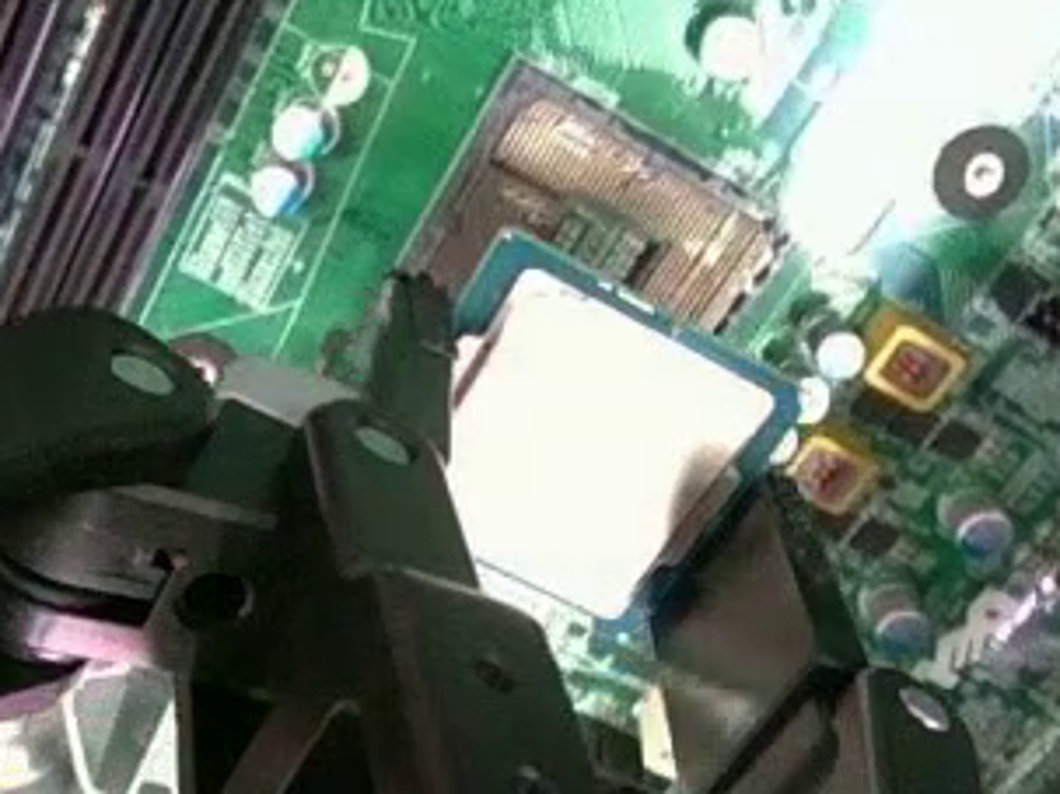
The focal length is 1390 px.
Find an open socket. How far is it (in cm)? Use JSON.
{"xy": [624, 183], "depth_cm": 17.3}
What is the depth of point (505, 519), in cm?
15.3
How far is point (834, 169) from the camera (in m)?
0.175
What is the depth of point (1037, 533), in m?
0.204
